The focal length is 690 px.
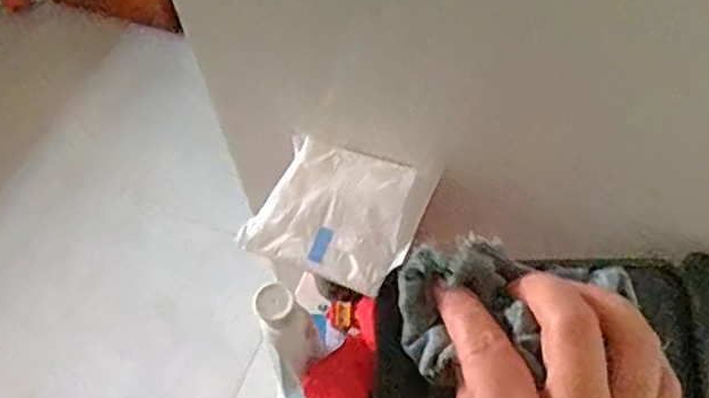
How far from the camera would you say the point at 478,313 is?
0.279 meters

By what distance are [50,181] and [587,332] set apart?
1.487 m

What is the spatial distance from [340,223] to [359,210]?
18mm

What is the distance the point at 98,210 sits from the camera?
1.550 m

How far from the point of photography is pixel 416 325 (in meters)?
0.297

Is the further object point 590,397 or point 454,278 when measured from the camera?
point 454,278

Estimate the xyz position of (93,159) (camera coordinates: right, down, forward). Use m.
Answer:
(-0.580, -0.087, 1.543)

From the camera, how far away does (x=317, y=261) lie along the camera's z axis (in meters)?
0.503

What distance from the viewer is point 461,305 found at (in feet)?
0.935

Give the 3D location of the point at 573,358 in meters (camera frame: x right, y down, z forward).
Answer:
(0.081, 0.059, 0.251)

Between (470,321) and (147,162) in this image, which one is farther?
(147,162)

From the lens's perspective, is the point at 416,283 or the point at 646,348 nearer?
the point at 646,348

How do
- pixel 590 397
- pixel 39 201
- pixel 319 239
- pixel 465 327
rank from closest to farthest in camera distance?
pixel 590 397, pixel 465 327, pixel 319 239, pixel 39 201

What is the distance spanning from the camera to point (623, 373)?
256mm

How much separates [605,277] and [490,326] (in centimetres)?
6.4

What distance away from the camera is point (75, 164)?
1556 mm

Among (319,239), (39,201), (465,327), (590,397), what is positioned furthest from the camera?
(39,201)

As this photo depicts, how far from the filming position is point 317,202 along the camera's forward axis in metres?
0.521

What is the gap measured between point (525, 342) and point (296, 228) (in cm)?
26.6

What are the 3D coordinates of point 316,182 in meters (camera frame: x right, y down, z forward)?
(-0.030, -0.013, 0.530)

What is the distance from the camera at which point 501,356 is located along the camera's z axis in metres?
0.262

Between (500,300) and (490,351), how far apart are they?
0.035m
